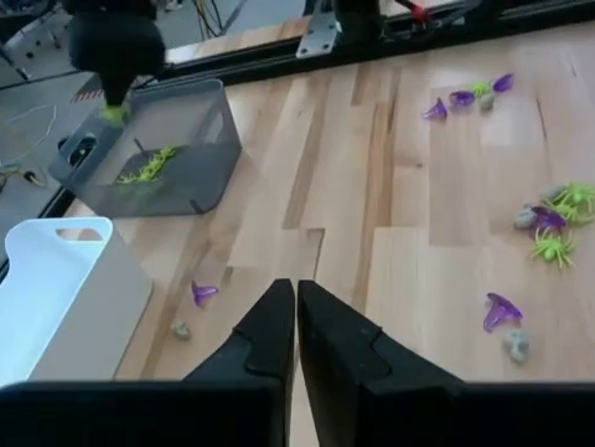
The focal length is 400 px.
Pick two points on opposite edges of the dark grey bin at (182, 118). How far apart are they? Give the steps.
True size: about 21.9 cm
Edge pixels: (50, 174), (240, 140)
Size in the image = sqrt((240 - 50)^2 + (174 - 140)^2) = 193 px
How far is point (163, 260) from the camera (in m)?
0.411
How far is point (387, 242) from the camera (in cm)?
33.2
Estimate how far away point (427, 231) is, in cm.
32.5
